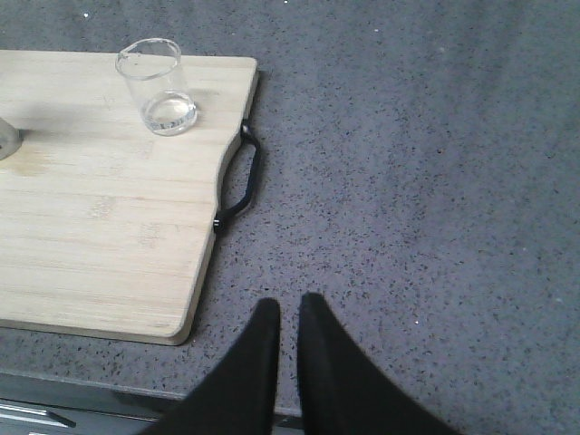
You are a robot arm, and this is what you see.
Of the spot at 430,211 and the spot at 240,61, the more remote from the camera is the spot at 240,61.
Of the spot at 78,354 and the spot at 426,17, the more remote from the camera is the spot at 426,17.
The vector from the spot at 240,61 to the spot at 430,211 has a length of 23 centimetres.
Judging by eye, the spot at 466,200 is 34 centimetres from the camera.
In camera coordinates, the spot at 304,266 has a depth of 31 centimetres.
